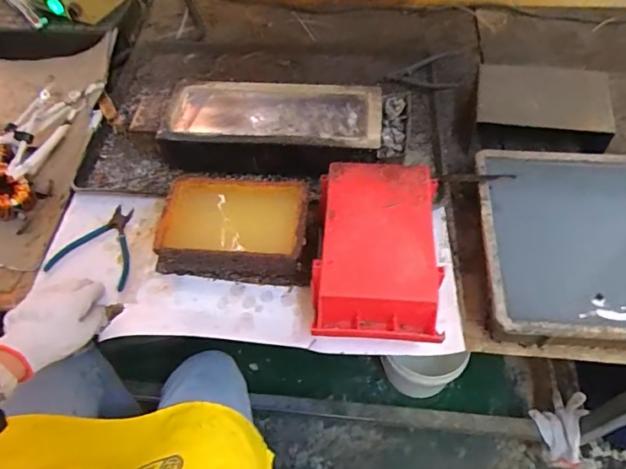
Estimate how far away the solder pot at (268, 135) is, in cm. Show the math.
Edges: (160, 126), (381, 133)
True size across the view ~ 35.8 cm
Apparent size = sqrt((381 - 160)**2 + (133 - 126)**2) = 221 px
Focal length ~ 480 px
Depth = focal length * true size / apparent size = 480 * 35.8 / 221 = 77.8 cm
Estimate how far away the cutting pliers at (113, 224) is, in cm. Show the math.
Edges: (43, 265), (130, 264)
True size across the view ~ 13.2 cm
Apparent size = sqrt((130 - 43)**2 + (265 - 264)**2) = 87 px
Depth = focal length * true size / apparent size = 480 * 13.2 / 87 = 72.8 cm
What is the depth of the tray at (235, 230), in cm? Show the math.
Edges: (157, 224), (318, 233)
True size across the view ~ 23.5 cm
Apparent size = sqrt((318 - 157)**2 + (233 - 224)**2) = 161 px
Depth = focal length * true size / apparent size = 480 * 23.5 / 161 = 70.1 cm
